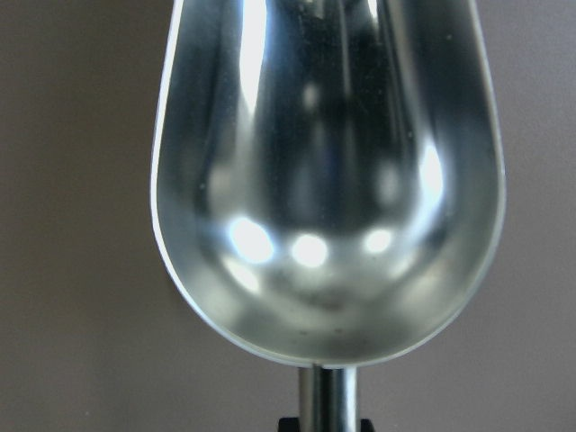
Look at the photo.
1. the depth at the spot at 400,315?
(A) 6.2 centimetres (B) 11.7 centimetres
B
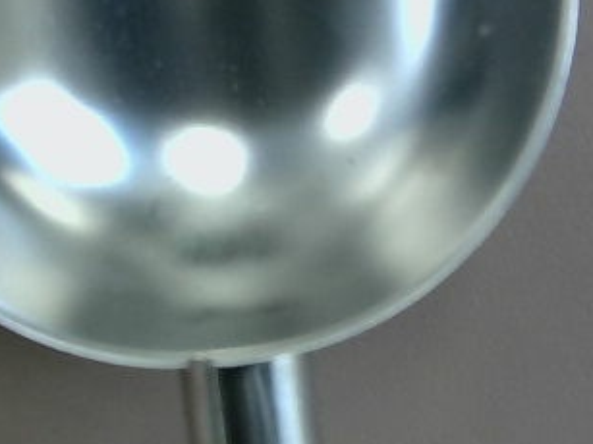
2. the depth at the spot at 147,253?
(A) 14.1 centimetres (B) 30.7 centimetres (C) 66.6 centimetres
A
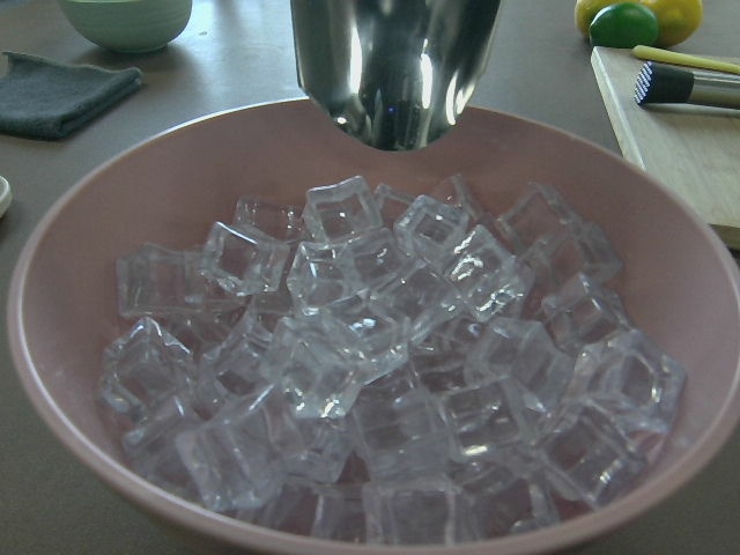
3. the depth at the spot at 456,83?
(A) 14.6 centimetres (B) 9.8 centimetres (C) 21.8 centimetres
C
